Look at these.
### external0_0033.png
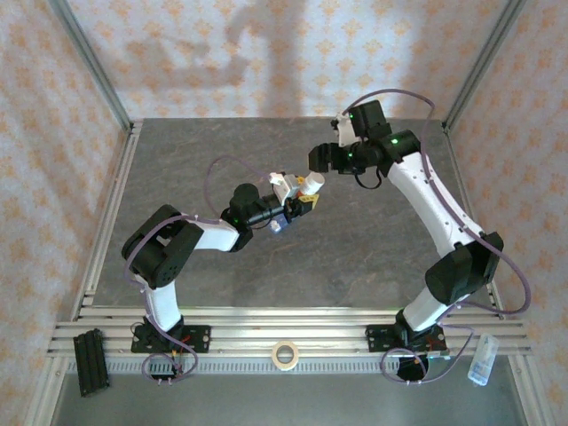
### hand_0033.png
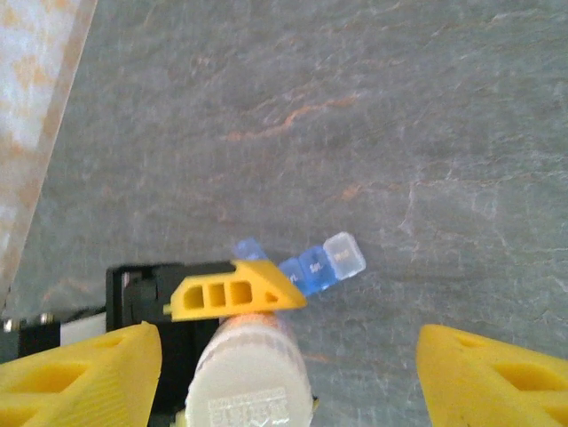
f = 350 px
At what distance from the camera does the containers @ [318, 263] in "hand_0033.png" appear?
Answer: 33.7 cm
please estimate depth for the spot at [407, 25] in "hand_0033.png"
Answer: 35.2 cm
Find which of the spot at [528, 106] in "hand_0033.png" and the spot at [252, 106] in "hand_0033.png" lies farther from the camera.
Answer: the spot at [252, 106] in "hand_0033.png"
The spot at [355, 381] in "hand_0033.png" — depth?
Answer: 32.8 cm
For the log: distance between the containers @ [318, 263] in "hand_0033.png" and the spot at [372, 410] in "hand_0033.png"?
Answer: 14.3 cm
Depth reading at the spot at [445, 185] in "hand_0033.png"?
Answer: 31.7 cm
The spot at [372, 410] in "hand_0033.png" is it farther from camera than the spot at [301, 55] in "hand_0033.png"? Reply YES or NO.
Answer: NO
